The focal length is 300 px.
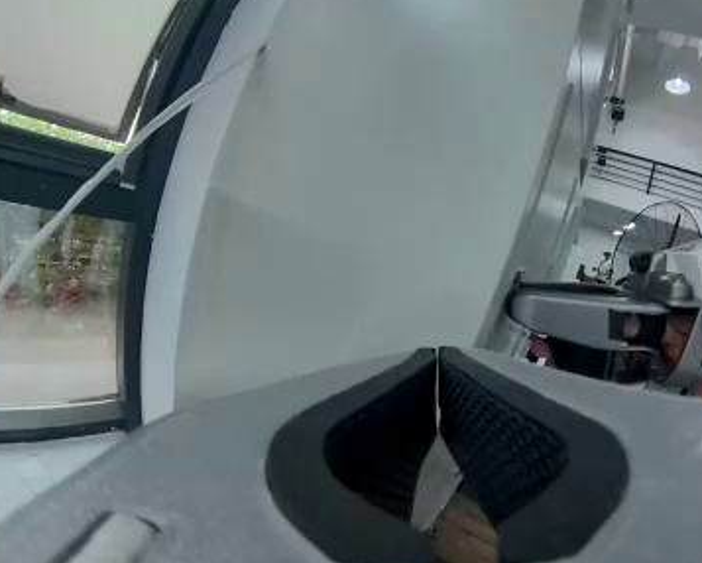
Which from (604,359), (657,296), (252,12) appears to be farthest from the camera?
(252,12)

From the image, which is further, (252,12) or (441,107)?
(252,12)

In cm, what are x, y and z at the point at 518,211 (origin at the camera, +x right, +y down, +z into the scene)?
(9.7, -3.8, 15.2)

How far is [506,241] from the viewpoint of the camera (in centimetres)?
15.8

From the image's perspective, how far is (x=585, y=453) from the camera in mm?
43

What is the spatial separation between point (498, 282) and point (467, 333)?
0.126 ft

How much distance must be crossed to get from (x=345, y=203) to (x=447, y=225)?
9.3 centimetres

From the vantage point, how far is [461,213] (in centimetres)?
17.3

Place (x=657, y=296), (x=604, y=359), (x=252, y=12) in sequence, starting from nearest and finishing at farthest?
1. (x=657, y=296)
2. (x=604, y=359)
3. (x=252, y=12)

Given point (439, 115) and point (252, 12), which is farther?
point (252, 12)

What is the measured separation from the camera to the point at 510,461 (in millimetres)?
67

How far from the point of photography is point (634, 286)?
169mm

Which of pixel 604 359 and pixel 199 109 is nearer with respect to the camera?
pixel 604 359

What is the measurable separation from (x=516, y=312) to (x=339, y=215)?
155 millimetres

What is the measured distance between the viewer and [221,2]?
46.9 cm

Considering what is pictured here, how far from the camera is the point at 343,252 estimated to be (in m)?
0.242

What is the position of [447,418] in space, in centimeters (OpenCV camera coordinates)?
(3.3, 5.2, 10.7)

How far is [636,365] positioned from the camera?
0.163 metres

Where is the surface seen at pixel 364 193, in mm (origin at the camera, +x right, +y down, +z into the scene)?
(9, -67, 224)

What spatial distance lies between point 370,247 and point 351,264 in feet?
0.078

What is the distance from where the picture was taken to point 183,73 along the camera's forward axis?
0.516 metres

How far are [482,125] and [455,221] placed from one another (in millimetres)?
67

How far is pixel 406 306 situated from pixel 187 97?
393 millimetres
